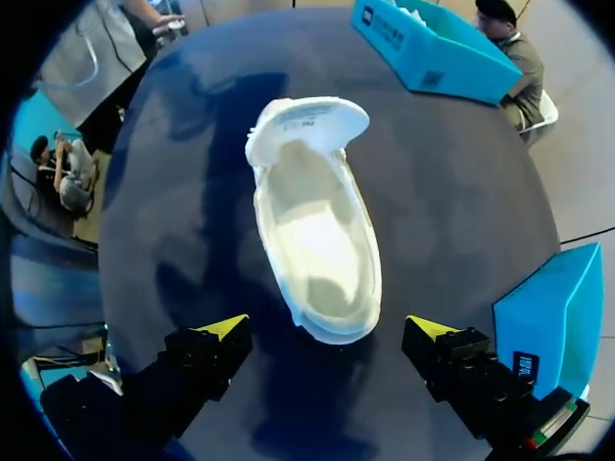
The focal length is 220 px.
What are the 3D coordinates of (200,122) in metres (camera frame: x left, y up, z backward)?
(0.189, 0.189, -0.308)

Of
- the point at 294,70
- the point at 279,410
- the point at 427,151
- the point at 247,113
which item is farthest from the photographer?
the point at 294,70

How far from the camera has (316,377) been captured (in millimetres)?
216

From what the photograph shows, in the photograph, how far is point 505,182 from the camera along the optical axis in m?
0.271

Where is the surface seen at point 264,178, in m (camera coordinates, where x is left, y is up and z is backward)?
(0.033, 0.039, -0.156)

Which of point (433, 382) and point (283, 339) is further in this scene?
point (283, 339)

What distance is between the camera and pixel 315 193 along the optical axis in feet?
0.776

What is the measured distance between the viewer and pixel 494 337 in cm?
21.0

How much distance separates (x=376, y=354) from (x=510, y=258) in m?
0.280

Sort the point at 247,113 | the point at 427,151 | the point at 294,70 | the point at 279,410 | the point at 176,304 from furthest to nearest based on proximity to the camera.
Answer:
the point at 294,70 → the point at 247,113 → the point at 427,151 → the point at 176,304 → the point at 279,410

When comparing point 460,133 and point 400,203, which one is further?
point 460,133

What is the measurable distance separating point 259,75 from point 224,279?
1.218ft

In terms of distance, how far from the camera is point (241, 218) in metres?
0.264

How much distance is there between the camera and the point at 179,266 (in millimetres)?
251

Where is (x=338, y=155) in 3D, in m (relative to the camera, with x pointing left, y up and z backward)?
(-0.025, 0.062, -0.169)

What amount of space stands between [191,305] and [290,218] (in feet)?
0.565

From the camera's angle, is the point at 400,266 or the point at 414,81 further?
the point at 414,81

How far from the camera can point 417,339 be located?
0.082 meters

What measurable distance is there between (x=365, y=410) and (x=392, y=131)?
1.334 ft

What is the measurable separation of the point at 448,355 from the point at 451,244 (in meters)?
0.244

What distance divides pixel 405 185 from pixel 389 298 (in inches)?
6.03

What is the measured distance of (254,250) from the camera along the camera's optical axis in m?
0.254

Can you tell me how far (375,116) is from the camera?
299mm
